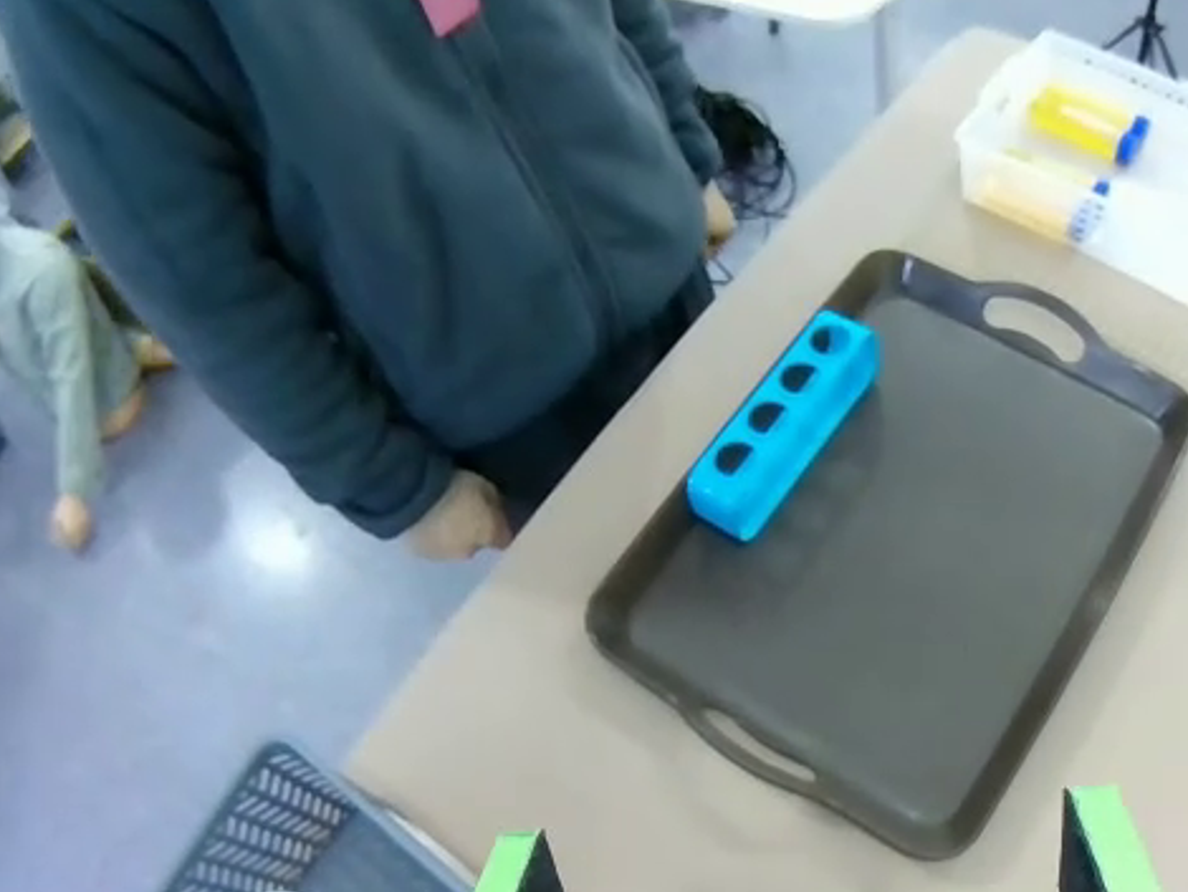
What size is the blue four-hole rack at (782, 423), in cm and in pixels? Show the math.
Actual span ≈ 18.0 cm
Edges: (708, 525), (861, 321)
Apparent span = √((861 - 708)² + (525 - 321)²) = 255 px
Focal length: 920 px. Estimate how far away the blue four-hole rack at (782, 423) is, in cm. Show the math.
Depth = focal length · actual span / apparent span = 920 · 18.0 / 255 = 64.9 cm
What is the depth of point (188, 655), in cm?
170.2
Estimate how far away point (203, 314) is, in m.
0.486
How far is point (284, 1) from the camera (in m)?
0.385
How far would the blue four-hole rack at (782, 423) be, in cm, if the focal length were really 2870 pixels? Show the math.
Depth = focal length · actual span / apparent span = 2870 · 18.0 / 255 = 202.6 cm
